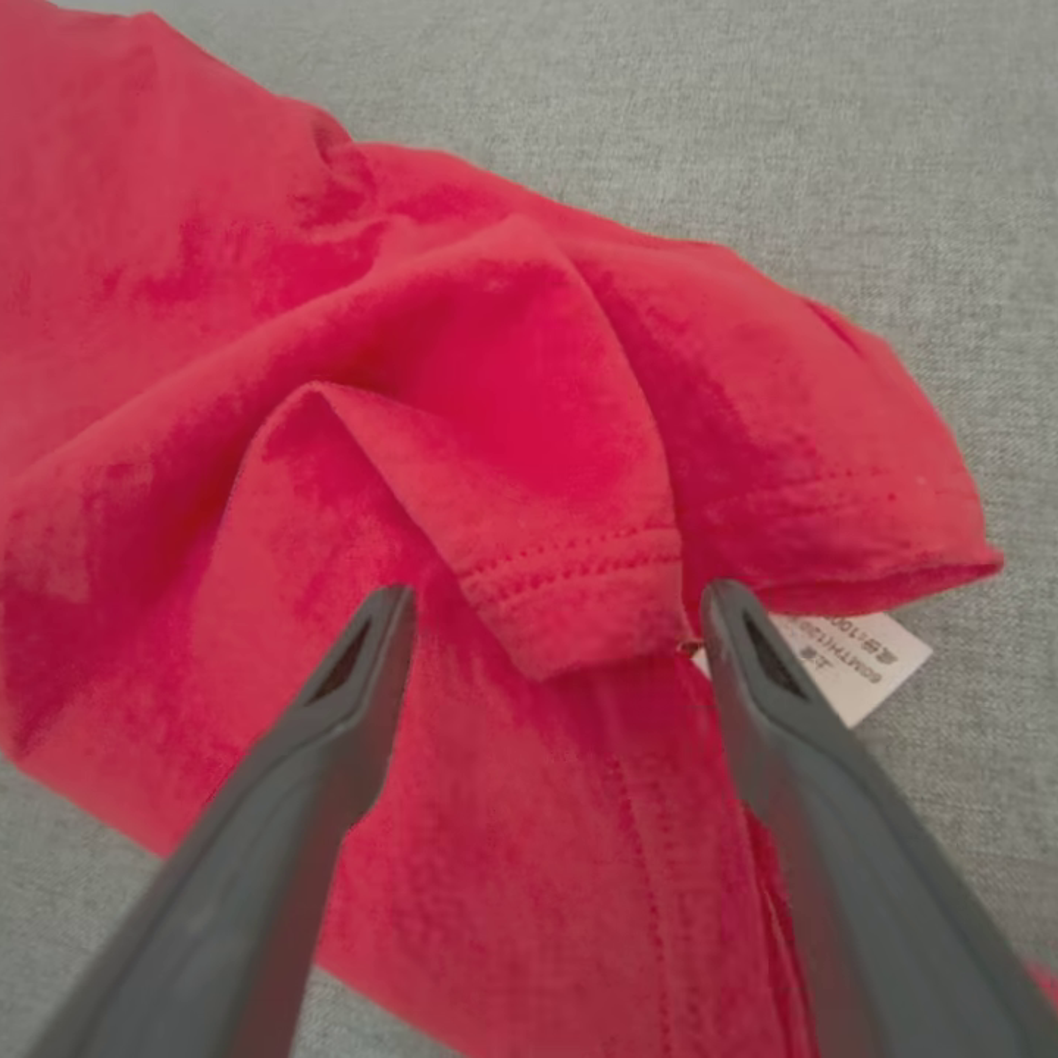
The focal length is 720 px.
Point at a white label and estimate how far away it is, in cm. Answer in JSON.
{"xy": [857, 651], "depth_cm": 13.0}
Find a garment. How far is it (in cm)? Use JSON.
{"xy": [244, 372], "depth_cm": 12.8}
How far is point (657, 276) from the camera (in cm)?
12.5
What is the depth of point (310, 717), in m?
0.083
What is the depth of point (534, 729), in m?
0.123
